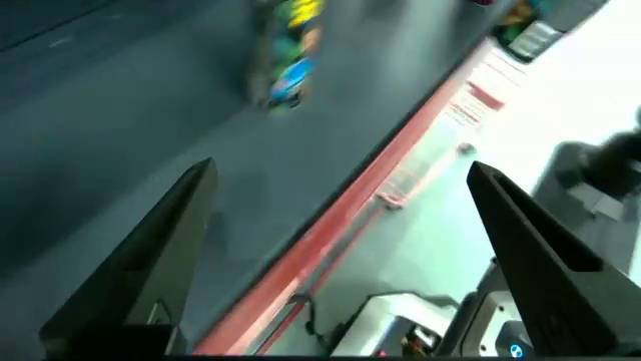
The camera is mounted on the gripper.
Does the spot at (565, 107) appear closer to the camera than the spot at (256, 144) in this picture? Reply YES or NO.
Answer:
NO.
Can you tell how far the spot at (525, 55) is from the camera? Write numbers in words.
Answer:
Thirty-nine centimetres.
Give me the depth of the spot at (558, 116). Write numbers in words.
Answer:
One hundred seventy-nine centimetres.
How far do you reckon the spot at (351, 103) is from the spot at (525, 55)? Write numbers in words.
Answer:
Twenty-one centimetres.
